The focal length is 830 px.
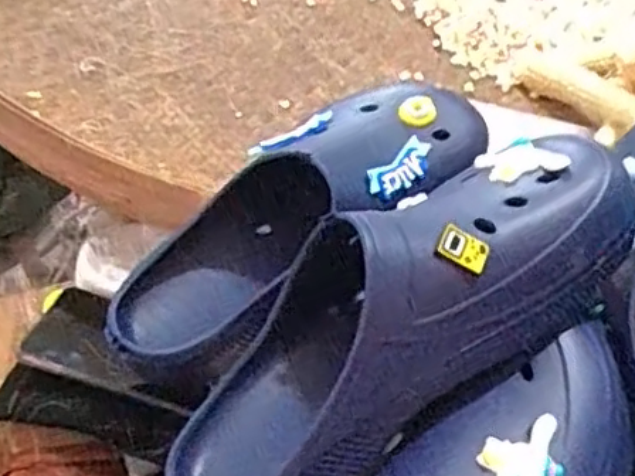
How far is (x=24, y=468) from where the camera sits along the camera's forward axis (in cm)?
57.2

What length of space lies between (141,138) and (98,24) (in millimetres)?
218

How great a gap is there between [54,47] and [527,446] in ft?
2.153

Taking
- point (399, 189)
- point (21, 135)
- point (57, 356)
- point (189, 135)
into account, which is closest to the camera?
point (399, 189)

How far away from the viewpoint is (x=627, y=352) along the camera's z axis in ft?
1.506

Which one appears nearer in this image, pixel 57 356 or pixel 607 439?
pixel 607 439

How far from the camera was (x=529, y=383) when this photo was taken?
1.491 feet

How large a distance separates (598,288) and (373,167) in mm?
148

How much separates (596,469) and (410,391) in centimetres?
10.4

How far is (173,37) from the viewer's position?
2.933ft

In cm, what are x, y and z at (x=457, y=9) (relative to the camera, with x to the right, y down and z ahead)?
(16.4, -26.9, 97.0)

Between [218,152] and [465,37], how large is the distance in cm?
34.8

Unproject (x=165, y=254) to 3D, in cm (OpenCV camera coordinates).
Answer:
(-9.7, 1.0, 52.7)

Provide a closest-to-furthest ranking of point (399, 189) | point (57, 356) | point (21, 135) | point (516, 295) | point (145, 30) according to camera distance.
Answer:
point (516, 295) → point (399, 189) → point (57, 356) → point (21, 135) → point (145, 30)

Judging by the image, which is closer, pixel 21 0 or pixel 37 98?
pixel 37 98

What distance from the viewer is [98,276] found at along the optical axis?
634 mm

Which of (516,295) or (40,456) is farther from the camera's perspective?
(40,456)

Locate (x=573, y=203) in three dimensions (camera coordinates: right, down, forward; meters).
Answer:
(0.138, -0.019, 0.449)

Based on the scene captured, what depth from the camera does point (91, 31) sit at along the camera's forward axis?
2.927ft

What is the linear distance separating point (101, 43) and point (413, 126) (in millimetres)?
467

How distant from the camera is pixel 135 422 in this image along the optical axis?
546mm

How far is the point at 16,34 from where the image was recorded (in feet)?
2.882

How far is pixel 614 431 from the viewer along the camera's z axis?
0.445 meters
